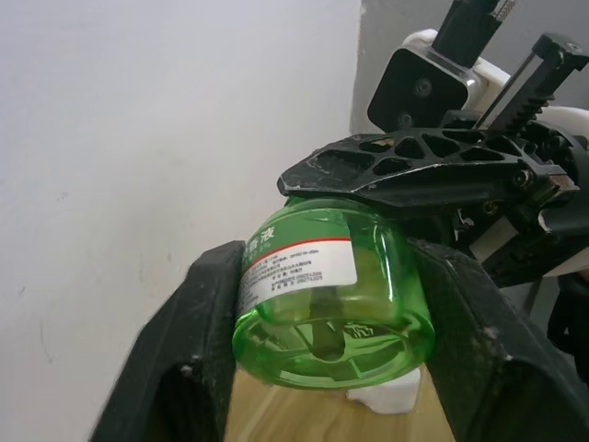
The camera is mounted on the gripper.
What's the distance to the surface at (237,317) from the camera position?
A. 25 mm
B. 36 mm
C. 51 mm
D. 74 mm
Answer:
D
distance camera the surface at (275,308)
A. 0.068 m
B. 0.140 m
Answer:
A
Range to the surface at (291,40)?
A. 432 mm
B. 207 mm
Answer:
A
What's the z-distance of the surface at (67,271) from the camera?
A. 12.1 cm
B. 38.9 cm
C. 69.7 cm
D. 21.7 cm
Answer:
D
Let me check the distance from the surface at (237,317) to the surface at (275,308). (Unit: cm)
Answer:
1.0 cm
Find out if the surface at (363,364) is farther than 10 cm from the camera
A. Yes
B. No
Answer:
B
